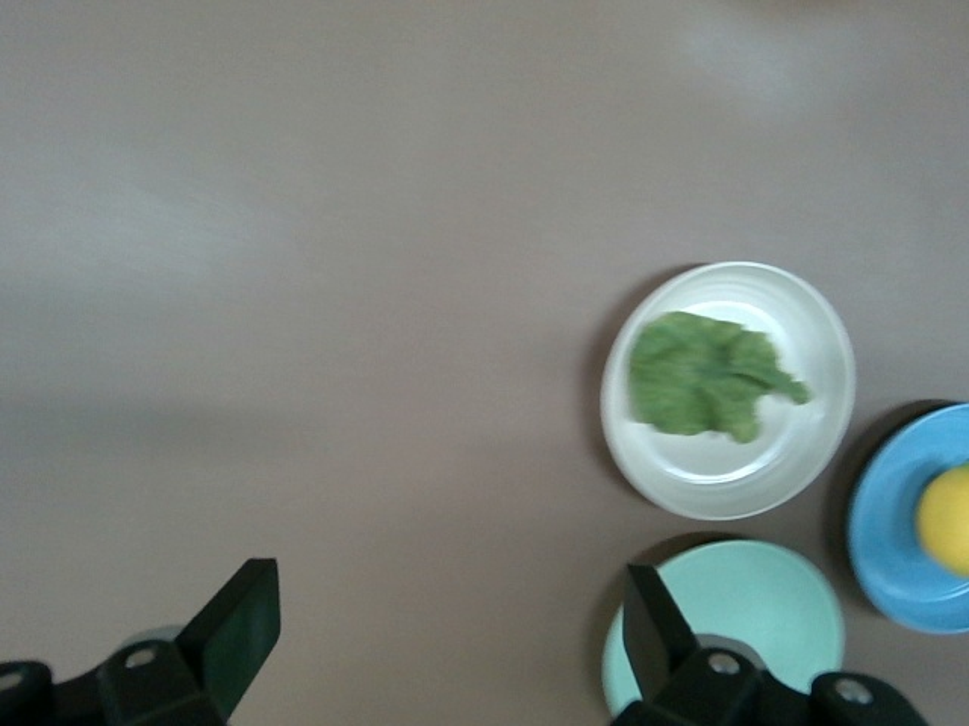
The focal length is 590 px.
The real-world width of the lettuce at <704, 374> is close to 3 inches.
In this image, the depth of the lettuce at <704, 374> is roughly 17 inches.
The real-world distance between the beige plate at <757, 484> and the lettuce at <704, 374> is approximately 4 inches.
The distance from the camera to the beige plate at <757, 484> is 18 inches.
